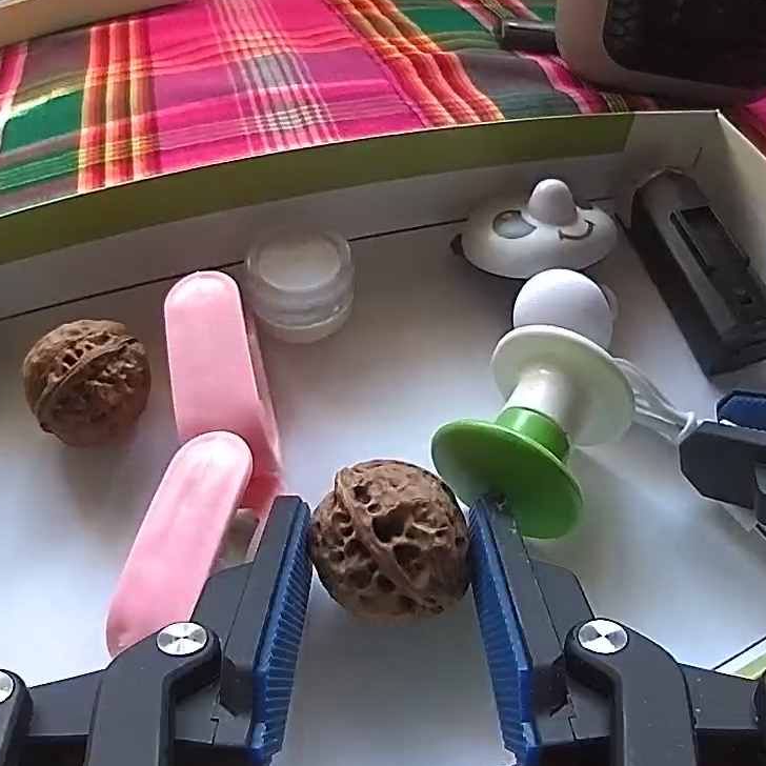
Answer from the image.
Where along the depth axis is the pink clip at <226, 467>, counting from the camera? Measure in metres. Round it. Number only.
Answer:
0.11
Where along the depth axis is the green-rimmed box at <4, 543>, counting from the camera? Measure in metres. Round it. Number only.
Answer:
0.12
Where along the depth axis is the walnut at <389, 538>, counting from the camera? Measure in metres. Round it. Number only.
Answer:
0.11
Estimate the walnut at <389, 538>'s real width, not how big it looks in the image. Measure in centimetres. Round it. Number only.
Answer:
3
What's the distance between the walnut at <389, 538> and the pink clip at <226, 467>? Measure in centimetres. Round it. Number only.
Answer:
3
